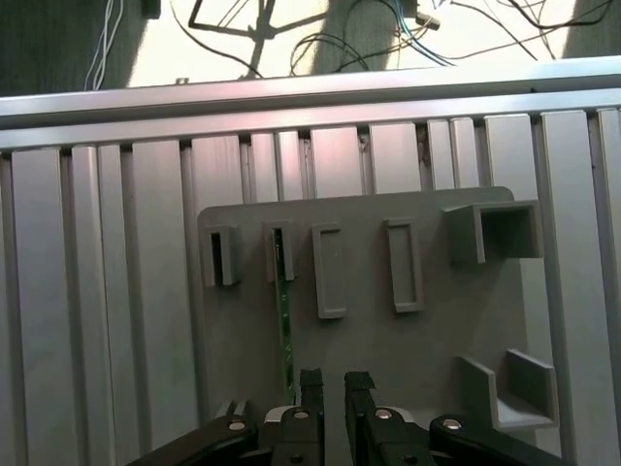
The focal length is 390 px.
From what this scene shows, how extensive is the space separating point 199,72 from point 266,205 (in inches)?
40.14

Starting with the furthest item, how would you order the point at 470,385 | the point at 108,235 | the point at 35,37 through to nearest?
1. the point at 35,37
2. the point at 108,235
3. the point at 470,385

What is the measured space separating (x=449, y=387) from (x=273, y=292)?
0.423 feet

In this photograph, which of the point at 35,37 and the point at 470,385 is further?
the point at 35,37

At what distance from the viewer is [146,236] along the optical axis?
0.832 feet

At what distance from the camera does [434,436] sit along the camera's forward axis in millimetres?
103

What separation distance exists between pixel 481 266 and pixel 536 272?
0.133 feet

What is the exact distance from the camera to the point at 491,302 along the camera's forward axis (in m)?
0.248

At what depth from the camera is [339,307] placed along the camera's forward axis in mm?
237

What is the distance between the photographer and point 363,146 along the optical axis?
26.6cm

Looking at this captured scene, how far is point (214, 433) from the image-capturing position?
98 mm

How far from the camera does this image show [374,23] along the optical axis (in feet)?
3.675

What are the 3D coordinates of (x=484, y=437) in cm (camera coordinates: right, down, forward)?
(4.5, 5.1, 9.8)

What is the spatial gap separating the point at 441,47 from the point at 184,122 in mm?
1104

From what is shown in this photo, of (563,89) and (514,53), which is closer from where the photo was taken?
(563,89)

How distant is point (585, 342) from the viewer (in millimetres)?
255

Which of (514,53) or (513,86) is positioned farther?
(514,53)

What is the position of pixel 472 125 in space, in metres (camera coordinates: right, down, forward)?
(0.111, -0.077, 0.260)

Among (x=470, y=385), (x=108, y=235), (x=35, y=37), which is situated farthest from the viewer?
(x=35, y=37)

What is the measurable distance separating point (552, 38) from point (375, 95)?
1218mm

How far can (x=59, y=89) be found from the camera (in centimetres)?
110.3

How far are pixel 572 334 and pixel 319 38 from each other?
3.574 feet

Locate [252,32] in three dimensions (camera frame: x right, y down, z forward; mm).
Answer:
(-164, -601, 1113)
